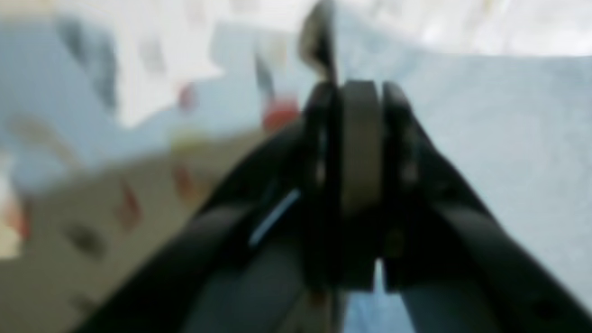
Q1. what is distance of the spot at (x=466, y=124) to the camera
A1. 18.0 centimeters

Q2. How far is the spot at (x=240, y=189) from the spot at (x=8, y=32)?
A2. 12.5 centimeters

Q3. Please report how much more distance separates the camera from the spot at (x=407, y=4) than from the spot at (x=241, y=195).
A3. 10.1 centimeters

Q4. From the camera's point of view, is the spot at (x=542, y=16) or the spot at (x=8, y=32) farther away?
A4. the spot at (x=542, y=16)

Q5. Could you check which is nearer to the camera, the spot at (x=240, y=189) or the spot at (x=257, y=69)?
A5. the spot at (x=240, y=189)

